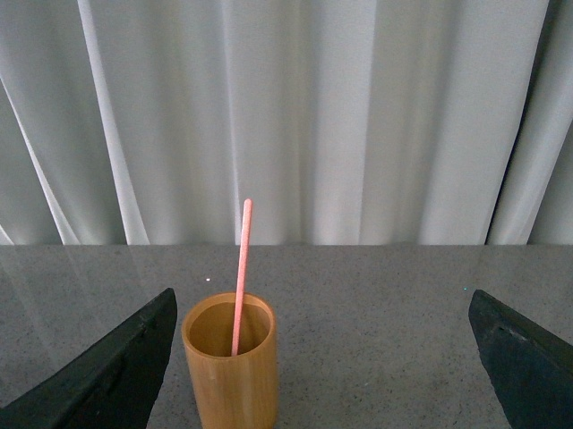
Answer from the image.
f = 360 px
The range from the camera to the spot at pixel (478,125) is 52.9cm.
In terms of distance to the camera, between the spot at pixel (73,389) and the spot at pixel (361,192) the larger belongs to the spot at pixel (361,192).
Of the two, the spot at pixel (474,329) and the spot at pixel (56,45), the one nearest the camera is the spot at pixel (474,329).
The estimated depth of the spot at pixel (47,181) from the camera is 57.5cm.
The image puts the spot at pixel (57,17) at a depth of 49.1cm.
